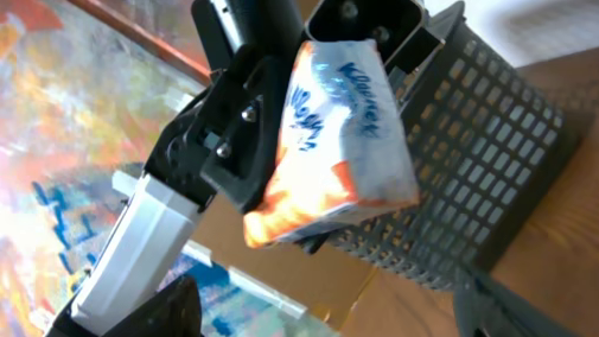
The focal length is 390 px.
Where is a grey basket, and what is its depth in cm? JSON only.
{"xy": [490, 141], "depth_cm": 56.2}
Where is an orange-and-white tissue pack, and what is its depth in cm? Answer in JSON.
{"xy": [342, 180], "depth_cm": 9.9}
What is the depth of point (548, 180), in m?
0.586
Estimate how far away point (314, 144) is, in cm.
10.8
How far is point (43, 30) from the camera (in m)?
0.905
